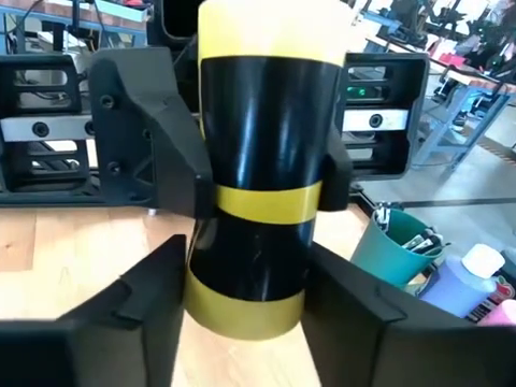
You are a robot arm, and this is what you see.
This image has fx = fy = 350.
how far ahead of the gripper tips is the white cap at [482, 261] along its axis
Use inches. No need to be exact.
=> 8 inches
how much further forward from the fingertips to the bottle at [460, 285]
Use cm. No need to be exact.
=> 20 centimeters
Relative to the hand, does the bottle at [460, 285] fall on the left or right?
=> right
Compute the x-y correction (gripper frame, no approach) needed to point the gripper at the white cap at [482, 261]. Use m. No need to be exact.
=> right: 0.26 meters, down: 0.13 meters
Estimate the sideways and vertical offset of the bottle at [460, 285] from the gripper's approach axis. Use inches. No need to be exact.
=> right: 9 inches, down: 6 inches
